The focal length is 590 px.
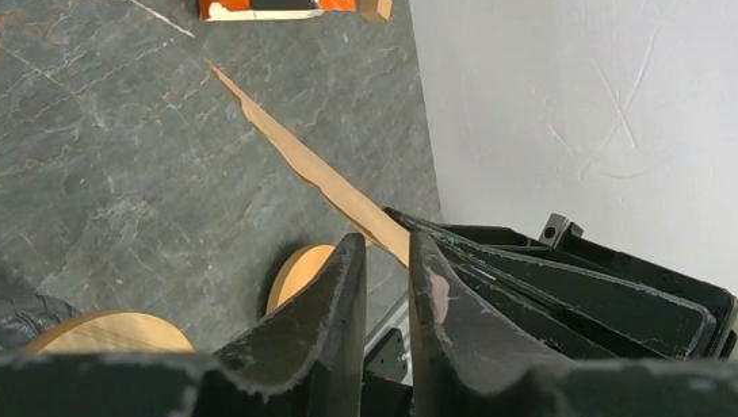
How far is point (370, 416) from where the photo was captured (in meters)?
0.625

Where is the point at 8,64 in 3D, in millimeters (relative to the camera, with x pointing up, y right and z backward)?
(83, -206, -336)

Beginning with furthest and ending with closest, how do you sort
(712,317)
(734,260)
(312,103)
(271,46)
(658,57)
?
(734,260) > (658,57) > (312,103) > (271,46) > (712,317)

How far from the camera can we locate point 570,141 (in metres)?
0.725

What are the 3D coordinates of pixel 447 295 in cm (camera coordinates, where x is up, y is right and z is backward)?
(-1.4, 1.3, -9.9)

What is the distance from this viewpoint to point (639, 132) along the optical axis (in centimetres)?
67.7

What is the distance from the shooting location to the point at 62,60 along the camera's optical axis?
0.361m

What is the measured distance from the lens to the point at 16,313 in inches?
14.00

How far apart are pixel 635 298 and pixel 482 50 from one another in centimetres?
57.2

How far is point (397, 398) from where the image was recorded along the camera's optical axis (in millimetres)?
624

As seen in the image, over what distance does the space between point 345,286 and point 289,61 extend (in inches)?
18.12

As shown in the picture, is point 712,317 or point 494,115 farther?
point 494,115

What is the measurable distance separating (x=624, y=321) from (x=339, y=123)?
0.435 m

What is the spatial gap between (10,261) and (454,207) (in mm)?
606

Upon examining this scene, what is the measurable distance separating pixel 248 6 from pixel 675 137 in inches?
20.10

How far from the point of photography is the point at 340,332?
0.088 metres

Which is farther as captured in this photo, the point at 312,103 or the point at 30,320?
the point at 312,103

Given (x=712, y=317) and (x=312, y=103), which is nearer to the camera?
(x=712, y=317)

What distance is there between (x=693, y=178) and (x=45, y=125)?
25.79 inches

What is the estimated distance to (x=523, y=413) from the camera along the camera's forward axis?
0.037 m

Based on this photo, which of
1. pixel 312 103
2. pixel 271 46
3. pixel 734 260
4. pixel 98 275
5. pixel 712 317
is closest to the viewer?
pixel 712 317

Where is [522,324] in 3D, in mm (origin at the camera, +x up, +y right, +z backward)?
(-43, 58, -221)

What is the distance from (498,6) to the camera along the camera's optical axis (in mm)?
693
